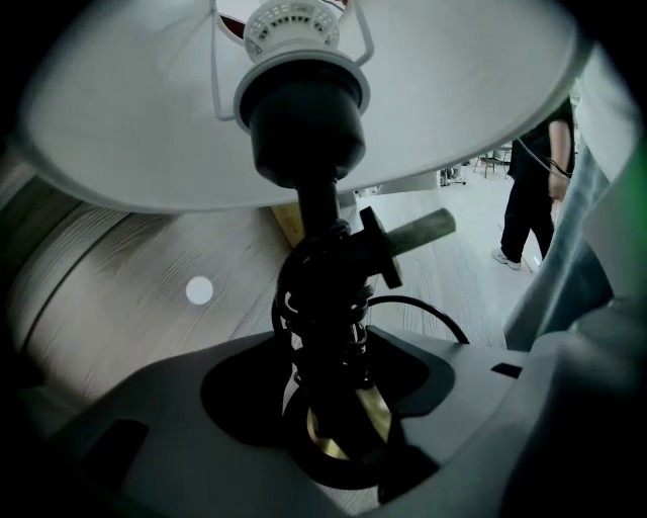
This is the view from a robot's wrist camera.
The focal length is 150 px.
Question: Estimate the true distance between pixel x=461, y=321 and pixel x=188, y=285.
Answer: That's roughly 44.4 cm.

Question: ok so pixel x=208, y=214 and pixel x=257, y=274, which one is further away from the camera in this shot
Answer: Pixel x=257, y=274.

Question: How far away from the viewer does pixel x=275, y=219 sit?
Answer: Approximately 39.9 cm.

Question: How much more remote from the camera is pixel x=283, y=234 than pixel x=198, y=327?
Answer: The gap is 21.1 cm.

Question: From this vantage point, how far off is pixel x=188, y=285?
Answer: Close to 20.8 cm.

